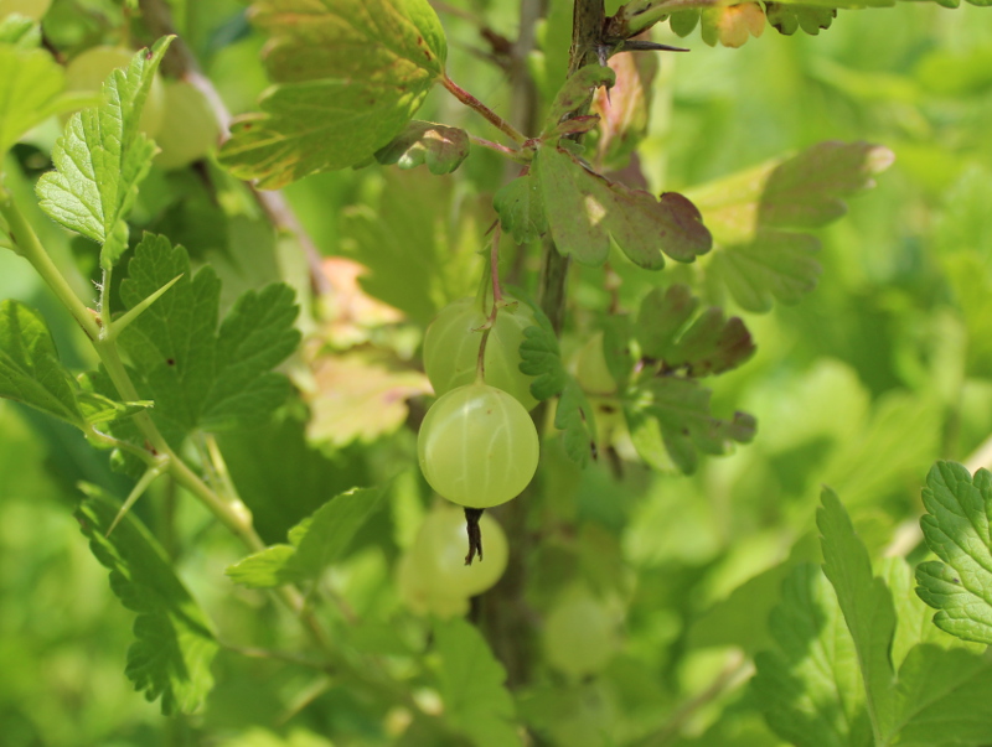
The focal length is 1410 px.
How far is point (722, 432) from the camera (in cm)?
19.2
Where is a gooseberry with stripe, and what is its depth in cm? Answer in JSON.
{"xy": [478, 446], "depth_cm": 16.4}
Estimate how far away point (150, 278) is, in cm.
17.9
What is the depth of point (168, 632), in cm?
19.0
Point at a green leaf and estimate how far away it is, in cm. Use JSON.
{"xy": [861, 605], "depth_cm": 17.5}
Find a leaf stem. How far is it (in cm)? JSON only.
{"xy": [482, 110], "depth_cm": 16.9}
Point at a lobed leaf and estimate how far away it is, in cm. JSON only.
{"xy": [104, 159], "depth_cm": 16.4}
